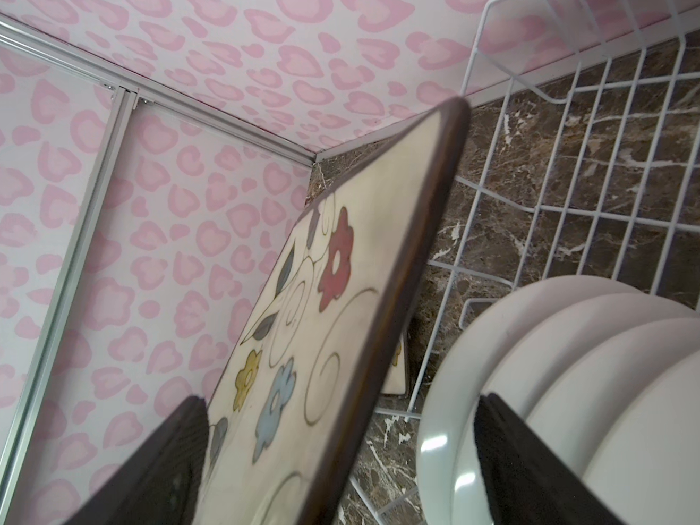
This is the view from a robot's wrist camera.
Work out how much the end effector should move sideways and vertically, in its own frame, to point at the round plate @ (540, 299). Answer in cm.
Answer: right 11.0cm / down 3.9cm
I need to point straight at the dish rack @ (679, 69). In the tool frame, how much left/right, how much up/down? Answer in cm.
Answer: right 28.7cm / up 5.4cm
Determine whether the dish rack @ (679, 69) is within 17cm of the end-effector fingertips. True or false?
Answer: false
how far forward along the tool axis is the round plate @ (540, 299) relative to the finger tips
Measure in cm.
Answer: about 9.3cm
